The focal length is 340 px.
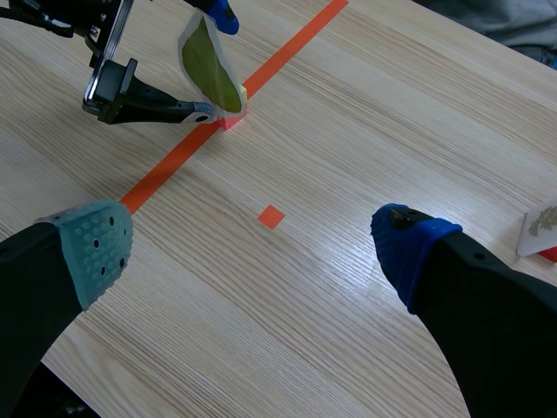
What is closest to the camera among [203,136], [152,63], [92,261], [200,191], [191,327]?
[92,261]

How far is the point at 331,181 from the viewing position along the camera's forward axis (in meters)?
0.351

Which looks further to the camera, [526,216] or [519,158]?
[519,158]

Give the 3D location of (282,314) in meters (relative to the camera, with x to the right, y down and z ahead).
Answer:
(-0.001, 0.093, 0.294)

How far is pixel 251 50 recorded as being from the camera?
1.364 ft

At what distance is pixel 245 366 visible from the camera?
0.275m

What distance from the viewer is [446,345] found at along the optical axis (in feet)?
0.287

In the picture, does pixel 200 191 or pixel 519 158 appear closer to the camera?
pixel 200 191

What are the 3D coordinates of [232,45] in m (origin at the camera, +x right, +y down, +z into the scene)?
(-0.063, -0.199, 0.417)

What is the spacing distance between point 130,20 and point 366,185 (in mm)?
356

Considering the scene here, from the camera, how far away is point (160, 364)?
270 millimetres

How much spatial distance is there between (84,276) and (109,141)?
295 millimetres

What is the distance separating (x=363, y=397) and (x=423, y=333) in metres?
0.077

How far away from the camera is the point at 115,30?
24.2cm

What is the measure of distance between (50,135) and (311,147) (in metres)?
0.270

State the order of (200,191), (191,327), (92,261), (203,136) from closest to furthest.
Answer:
(92,261) → (191,327) → (200,191) → (203,136)

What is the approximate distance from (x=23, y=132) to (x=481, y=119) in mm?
508

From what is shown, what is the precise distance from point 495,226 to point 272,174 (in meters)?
0.234

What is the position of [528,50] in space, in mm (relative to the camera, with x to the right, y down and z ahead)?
(347, -223, 476)

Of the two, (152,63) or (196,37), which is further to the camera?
(152,63)

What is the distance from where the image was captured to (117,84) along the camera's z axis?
246 millimetres

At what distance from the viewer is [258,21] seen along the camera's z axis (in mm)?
438

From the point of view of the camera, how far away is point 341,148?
369 mm
